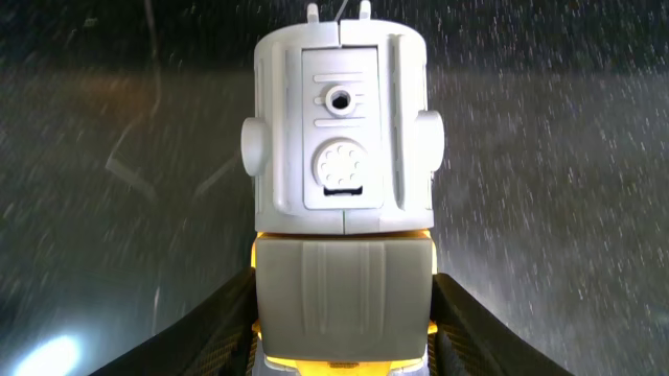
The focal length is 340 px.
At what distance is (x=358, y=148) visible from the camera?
0.256 feet

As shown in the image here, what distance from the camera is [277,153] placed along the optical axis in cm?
7.9

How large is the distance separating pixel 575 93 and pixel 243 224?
0.176m

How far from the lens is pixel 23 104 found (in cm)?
13.5

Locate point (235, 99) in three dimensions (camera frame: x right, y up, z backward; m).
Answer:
(-0.040, 0.039, -0.147)

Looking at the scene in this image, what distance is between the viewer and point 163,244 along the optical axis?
140 mm

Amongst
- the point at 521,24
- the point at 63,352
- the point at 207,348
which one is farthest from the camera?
the point at 521,24

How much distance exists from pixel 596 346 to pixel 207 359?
0.628 ft

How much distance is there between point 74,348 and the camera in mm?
133

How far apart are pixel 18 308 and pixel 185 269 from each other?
64 millimetres

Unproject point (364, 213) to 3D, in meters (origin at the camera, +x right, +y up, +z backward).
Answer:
(0.008, -0.006, -0.081)

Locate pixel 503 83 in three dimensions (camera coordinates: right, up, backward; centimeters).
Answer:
(8.6, 5.2, -16.5)

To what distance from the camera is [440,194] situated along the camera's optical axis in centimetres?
15.8

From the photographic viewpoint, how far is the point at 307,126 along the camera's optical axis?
0.079m

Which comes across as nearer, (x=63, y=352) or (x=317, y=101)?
(x=317, y=101)

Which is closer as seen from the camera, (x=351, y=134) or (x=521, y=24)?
(x=351, y=134)

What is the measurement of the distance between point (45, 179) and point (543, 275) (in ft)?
0.738

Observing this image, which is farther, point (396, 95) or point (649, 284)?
point (649, 284)

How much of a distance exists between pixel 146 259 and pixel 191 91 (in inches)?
2.87

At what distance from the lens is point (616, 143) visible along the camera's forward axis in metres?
0.172

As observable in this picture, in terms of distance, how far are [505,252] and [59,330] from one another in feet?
0.640

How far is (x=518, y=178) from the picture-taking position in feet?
0.538

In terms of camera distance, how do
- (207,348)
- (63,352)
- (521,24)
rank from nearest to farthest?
(207,348), (63,352), (521,24)
